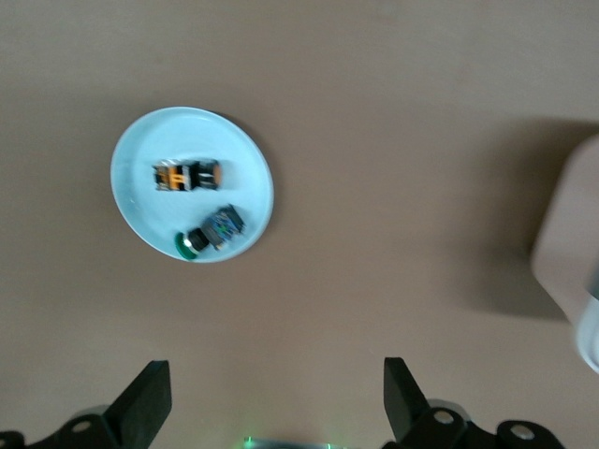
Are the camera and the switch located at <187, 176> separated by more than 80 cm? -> No.
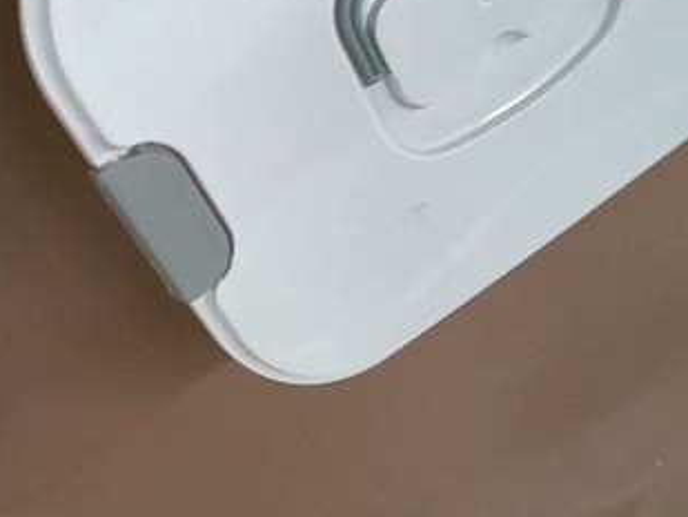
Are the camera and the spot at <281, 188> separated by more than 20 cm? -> Yes.
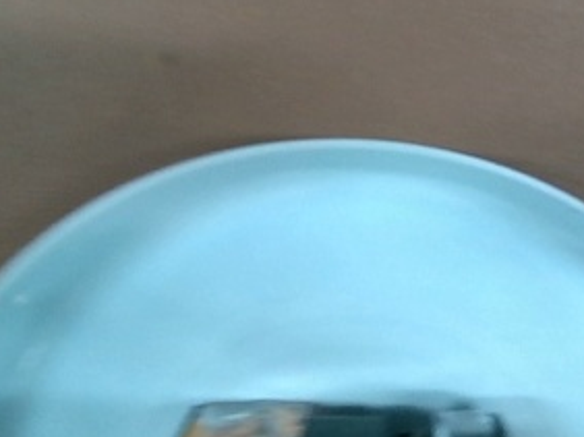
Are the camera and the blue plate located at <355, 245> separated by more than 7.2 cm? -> Yes.
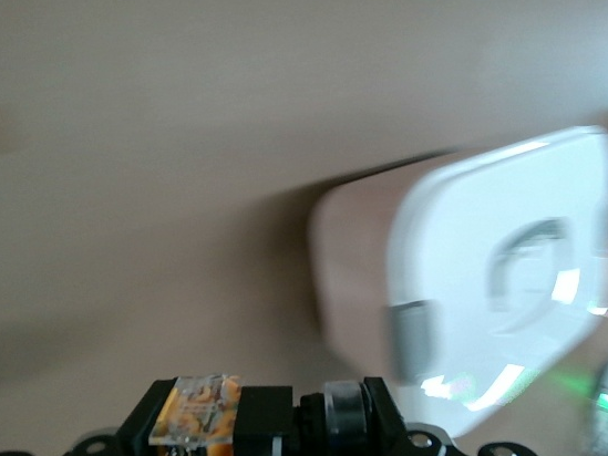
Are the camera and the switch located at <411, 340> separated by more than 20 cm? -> Yes.
